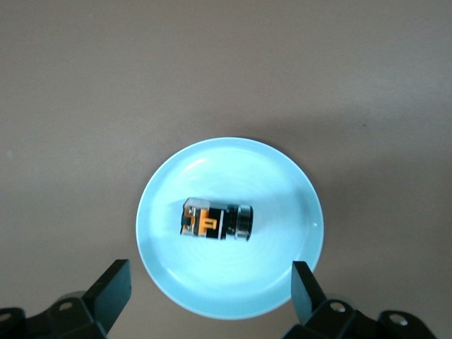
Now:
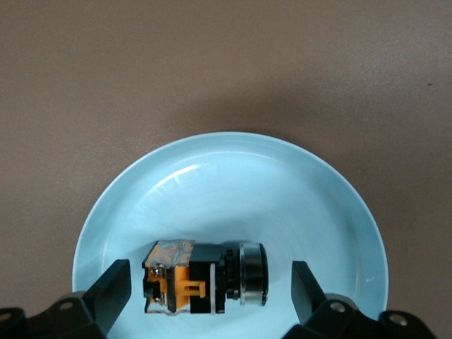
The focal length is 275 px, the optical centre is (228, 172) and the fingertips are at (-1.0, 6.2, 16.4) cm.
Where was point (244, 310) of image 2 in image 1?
[236, 242]
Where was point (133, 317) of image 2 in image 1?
[172, 235]
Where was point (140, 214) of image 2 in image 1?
[180, 180]
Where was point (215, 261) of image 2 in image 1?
[224, 209]
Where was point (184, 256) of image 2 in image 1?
[206, 204]
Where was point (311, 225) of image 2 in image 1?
[283, 200]
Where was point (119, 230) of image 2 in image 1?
[167, 188]
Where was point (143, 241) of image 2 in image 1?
[180, 197]
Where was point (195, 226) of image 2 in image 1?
[213, 192]
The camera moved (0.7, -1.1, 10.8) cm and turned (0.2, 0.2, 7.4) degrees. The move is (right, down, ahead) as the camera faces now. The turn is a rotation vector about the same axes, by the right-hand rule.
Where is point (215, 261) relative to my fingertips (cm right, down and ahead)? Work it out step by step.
Match in image 1: (224, 209)
Lens distortion: small
With the camera's turn undone = (224, 209) rotated by (-0.2, -0.2, -7.4) degrees = (228, 210)
Shift in y = 210 - 261 = -51 px
Pixels from centre = 210 - 172 = 38 px
Depth = (focal length * move down - pixels from centre * move ahead) / shift = (275 * (-1.1) - 38 * 10.8) / (-51) = (-302.5 - 410.4) / (-51) = -712.9 / (-51) = 14.0 cm
Right of the camera = (x - centre x) * depth / focal length = (215 - 228) * 14.0 / 275 = -0.7 cm
Down from the camera = (y - centre y) * depth / focal length = (261 - 172) * 14.0 / 275 = 4.5 cm
Offset = (right, down, depth) - fingertips = (-0.7, 4.5, 14.0) - (-1.0, 6.2, 16.4) = (0.3, -1.7, -2.4) cm
Between the fingers? no
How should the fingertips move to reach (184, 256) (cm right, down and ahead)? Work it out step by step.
Match in image 1: (206, 204)
Lens distortion: small
With the camera's turn undone = (206, 204) rotated by (-0.2, -0.2, -7.4) degrees = (209, 208)
Shift in y = 208 - 256 = -48 px
Pixels from centre = 208 - 172 = 36 px
Depth = (focal length * move down - pixels from centre * move ahead) / shift = (275 * (-1.1) - 36 * 10.8) / (-48) = (-302.5 - 388.8) / (-48) = -691.3 / (-48) = 14.4 cm
Right of the camera = (x - centre x) * depth / focal length = (184 - 228) * 14.4 / 275 = -2.3 cm
Down from the camera = (y - centre y) * depth / focal length = (256 - 172) * 14.4 / 275 = 4.4 cm
Offset = (right, down, depth) - fingertips = (-2.3, 4.4, 14.4) - (-1.0, 6.2, 16.4) = (-1.3, -1.8, -2.0) cm
Between the fingers? no
